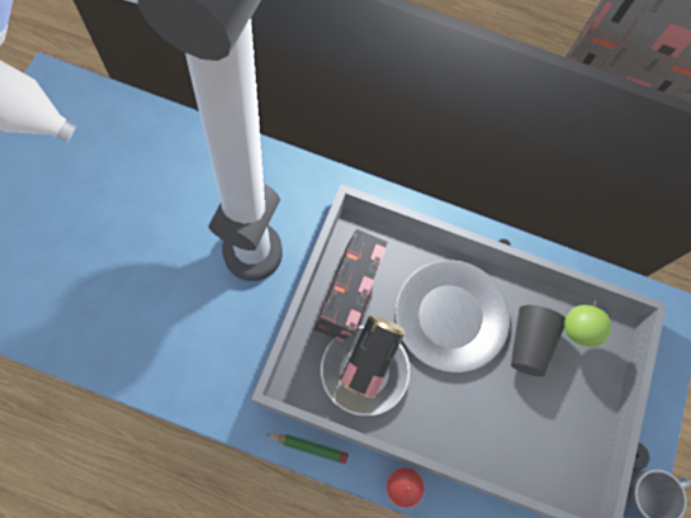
[request] Can you tell how far point (299,445) is from the camera in millimeters?
[reply] About 1044 mm.
[request] How much farther away does point (79,61) sit than the bottle at (5,96) in millimeters?
[reply] Close to 1321 mm.
[request] Distance of the marker at (311,447) from the lens in millimeters?
[reply] The depth is 1044 mm.
[request] Point (288,486) and the plate at (453,315): which one is nearer to the camera?
[reply] I'd say the plate at (453,315).
[request] nearer the camera? point (271,403) or point (618,262)
[reply] Point (271,403) is closest.
[request] Distance from the marker at (311,447) to the bottle at (5,96) in millimeters?
[reply] About 692 mm.
